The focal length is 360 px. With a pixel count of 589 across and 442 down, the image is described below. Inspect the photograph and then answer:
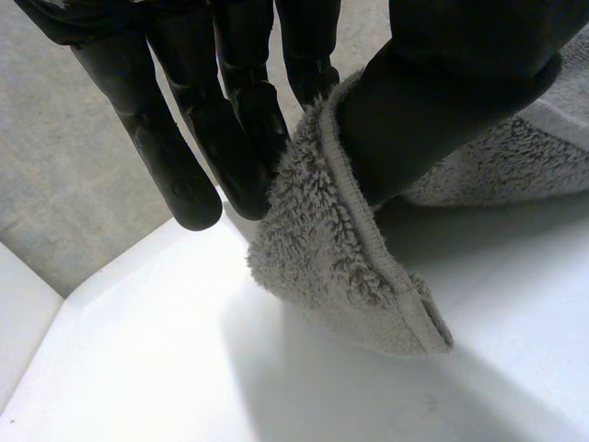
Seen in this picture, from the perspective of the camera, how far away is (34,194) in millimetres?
558

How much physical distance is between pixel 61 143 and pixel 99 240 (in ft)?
0.542

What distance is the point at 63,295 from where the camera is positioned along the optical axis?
0.594m

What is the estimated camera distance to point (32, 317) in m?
0.487

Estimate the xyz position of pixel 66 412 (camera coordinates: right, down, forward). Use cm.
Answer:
(-18.3, 15.2, 28.7)

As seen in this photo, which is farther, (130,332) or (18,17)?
(18,17)

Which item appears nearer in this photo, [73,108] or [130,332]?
[130,332]

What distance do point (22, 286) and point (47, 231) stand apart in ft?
0.327

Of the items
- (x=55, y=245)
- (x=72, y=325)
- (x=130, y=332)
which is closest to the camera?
(x=130, y=332)

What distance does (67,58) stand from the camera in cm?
53.0

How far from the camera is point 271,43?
0.623m

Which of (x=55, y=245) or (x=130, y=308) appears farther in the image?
(x=55, y=245)

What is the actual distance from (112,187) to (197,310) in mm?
385

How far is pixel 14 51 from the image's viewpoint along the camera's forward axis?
50.7 centimetres

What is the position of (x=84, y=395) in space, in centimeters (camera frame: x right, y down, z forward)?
(-17.4, 14.1, 29.5)

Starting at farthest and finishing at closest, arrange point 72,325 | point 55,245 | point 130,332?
point 55,245, point 72,325, point 130,332

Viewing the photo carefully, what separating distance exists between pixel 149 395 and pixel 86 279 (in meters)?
0.447

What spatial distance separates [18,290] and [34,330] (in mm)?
71

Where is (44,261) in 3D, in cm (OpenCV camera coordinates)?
(-41.0, 6.2, 58.6)

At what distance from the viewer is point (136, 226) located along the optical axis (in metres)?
0.621

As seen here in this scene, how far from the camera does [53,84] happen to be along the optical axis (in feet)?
1.745

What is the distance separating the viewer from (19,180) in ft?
1.794

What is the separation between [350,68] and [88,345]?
24.15 inches
